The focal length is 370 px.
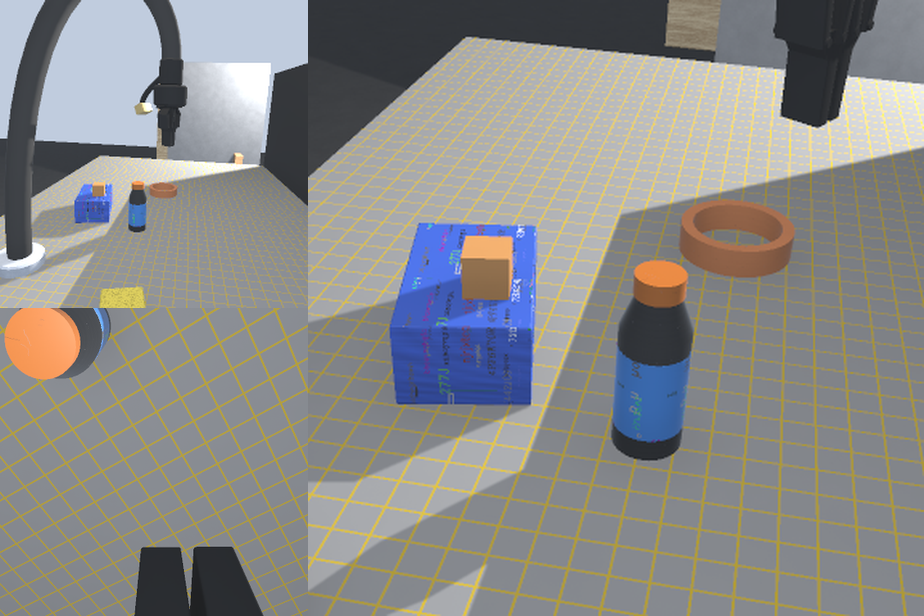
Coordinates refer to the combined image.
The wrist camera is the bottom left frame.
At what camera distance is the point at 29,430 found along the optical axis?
0.958 ft

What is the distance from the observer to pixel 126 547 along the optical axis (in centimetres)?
34.2

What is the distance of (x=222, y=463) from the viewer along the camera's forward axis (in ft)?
1.021

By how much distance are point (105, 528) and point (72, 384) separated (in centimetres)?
13.3

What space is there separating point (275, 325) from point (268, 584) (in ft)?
0.795

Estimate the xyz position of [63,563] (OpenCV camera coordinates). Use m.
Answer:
(-0.087, 0.097, 0.347)

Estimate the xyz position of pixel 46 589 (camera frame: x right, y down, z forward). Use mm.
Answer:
(-106, 126, 359)

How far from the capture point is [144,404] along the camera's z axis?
28.7 centimetres

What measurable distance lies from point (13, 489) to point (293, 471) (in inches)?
9.48

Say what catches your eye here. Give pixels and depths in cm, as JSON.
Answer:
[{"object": "bottle", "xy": [55, 340], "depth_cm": 15.3}]

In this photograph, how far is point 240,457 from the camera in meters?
0.309

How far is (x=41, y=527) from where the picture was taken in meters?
0.330

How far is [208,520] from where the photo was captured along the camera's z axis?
334mm

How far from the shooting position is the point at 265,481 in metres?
0.320
